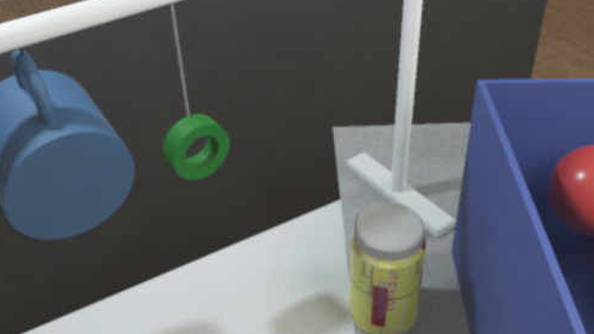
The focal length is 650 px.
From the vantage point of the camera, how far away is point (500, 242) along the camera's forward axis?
51.9 cm

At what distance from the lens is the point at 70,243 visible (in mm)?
983

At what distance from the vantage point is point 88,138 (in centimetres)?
43.6

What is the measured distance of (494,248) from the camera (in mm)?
538

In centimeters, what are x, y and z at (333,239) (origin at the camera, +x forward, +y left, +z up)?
(73.9, -4.1, -8.0)

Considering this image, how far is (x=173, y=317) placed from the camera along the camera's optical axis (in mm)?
662

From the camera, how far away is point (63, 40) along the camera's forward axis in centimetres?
80.2

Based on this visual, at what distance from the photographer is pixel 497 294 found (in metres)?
0.531

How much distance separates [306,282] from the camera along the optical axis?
691 mm

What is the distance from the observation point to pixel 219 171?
1053mm

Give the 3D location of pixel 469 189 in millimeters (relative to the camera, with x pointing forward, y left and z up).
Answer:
(620, -165, -21)
